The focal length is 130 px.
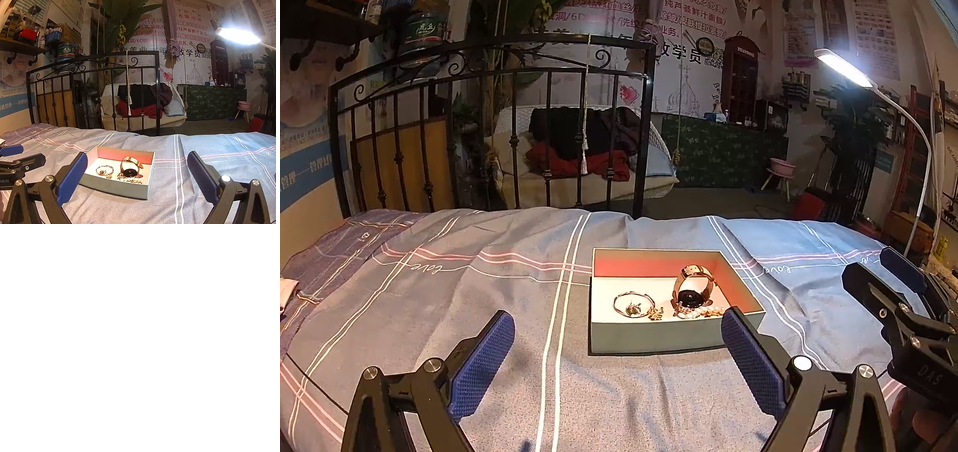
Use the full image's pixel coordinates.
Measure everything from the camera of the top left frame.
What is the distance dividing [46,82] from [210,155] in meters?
1.736

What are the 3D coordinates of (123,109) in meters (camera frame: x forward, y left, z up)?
(1.535, 0.178, 0.032)

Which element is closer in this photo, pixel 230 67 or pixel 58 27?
pixel 58 27

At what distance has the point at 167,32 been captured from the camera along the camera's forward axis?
2.373m

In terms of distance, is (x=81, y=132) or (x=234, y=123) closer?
(x=81, y=132)

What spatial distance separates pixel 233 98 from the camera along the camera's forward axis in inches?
89.21

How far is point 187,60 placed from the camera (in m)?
2.534

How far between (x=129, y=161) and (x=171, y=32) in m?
2.642

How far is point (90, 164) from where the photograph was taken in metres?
0.354

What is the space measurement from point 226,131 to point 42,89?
2.629 meters

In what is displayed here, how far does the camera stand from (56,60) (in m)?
1.235

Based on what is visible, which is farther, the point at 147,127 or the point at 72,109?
the point at 147,127

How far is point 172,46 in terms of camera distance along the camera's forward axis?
2.167 metres

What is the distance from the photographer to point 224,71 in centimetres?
246.1

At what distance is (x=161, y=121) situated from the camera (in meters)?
1.468

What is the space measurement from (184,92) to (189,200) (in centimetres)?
230.3

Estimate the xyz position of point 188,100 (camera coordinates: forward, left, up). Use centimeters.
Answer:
(230.5, -99.5, 21.7)
